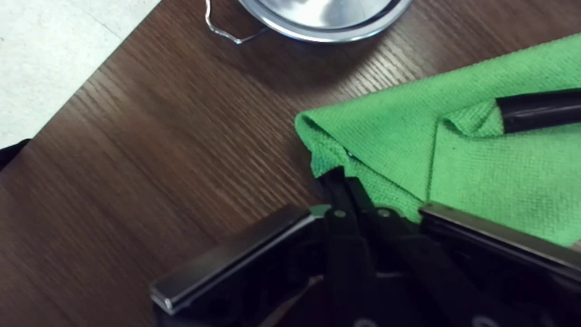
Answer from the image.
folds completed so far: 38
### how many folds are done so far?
38 folds have been completed so far.

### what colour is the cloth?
The cloth is bright green.

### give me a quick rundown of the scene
A folded cloth lies on a dark wood-grain surface, with the gripper's black fingertips right at its edge. A round, shiny metal object with a wire loop sits at the top, and a black rod-like thing rests on the cloth at the right. Pale flooring shows in the upper left corner.

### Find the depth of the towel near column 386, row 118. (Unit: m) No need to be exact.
0.17

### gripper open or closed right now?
Looks closed, or nearly so.

